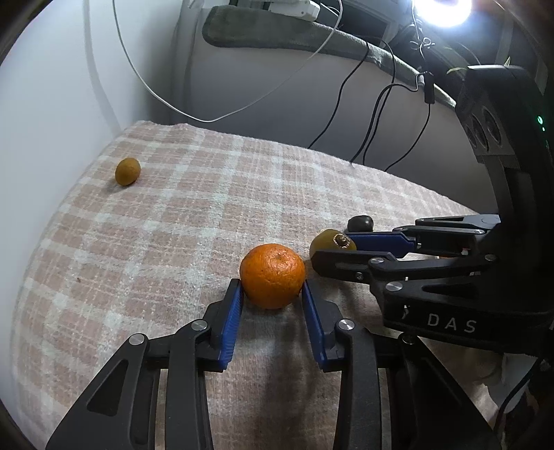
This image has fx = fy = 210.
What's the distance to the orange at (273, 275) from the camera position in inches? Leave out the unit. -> 4.3
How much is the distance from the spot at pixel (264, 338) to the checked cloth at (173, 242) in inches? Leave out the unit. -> 3.5
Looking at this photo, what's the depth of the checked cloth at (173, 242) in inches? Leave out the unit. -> 5.5
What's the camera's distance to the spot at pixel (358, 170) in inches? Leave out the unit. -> 10.9
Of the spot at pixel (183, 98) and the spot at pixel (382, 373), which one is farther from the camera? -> spot at pixel (183, 98)
